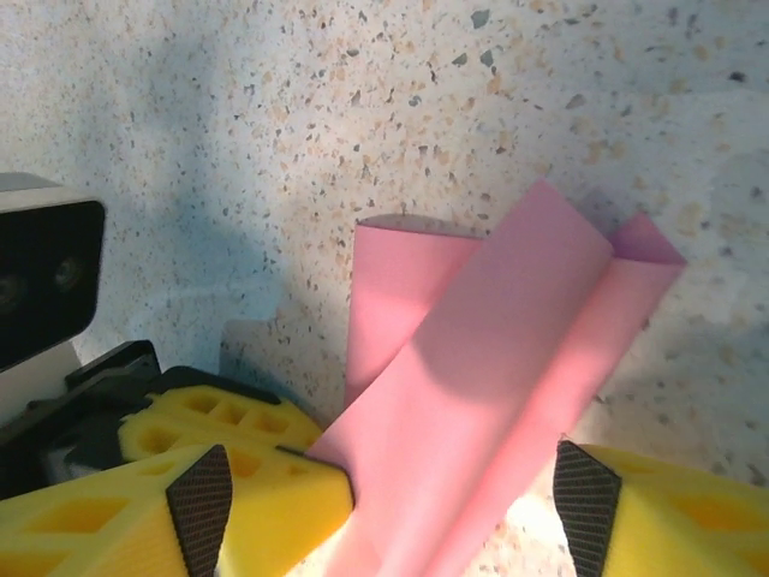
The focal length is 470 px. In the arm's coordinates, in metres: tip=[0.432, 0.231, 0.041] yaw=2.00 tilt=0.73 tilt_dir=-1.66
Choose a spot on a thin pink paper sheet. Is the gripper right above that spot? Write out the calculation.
Thin pink paper sheet: pixel (487, 341)
Going straight down, the gripper lands at: (439, 438)
Error right in the picture ≈ 0.012 m
Error up in the picture ≈ 0.024 m
Picture right, in the arm's axes = (cos(yaw), sin(yaw)) = (cos(2.00), sin(2.00)) = (-0.416, 0.909)
Picture up, in the arm's axes = (-sin(yaw), cos(yaw)) = (-0.909, -0.416)
Move = error right · picture right + error up · picture up = 0.012 · (-0.416, 0.909) + 0.024 · (-0.909, -0.416) = (-0.027, 0.001) m
Goal = tip + move = (0.432, 0.231) + (-0.027, 0.001) = (0.405, 0.232) m
Length of the move = √((-0.027)² + 0.001²) = 0.027 m
Lined up (within 0.02 m)? 0.027 ≥ 0.02, so no
